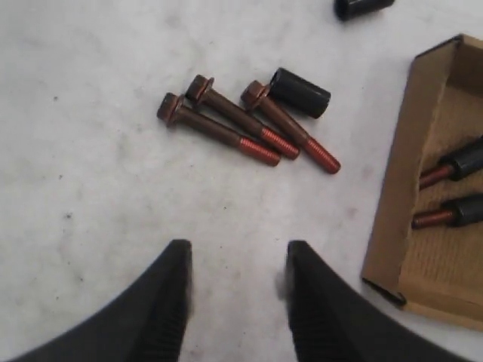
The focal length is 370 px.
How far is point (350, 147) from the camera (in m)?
0.23
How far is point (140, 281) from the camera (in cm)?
8.8
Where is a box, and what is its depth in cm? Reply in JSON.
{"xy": [428, 269], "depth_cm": 24.0}
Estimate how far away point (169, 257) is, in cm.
10.0
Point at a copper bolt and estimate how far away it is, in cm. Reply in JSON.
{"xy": [255, 97], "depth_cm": 20.3}
